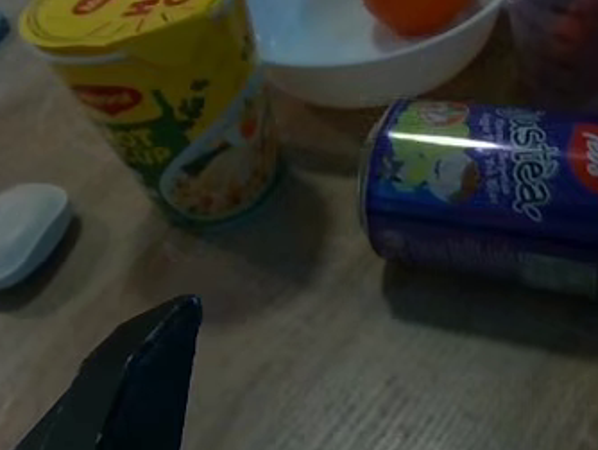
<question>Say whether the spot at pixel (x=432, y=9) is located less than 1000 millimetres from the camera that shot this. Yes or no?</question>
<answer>Yes.</answer>
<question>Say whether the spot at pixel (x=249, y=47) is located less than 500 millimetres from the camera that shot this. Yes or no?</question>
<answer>Yes.</answer>
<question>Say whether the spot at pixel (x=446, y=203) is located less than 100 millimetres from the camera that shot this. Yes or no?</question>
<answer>No.</answer>
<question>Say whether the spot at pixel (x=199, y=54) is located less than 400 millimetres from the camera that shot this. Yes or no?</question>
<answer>Yes.</answer>
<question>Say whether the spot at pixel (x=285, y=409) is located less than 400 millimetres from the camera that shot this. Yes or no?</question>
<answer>Yes.</answer>
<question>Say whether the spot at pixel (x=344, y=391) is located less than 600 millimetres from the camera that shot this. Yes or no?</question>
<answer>Yes.</answer>
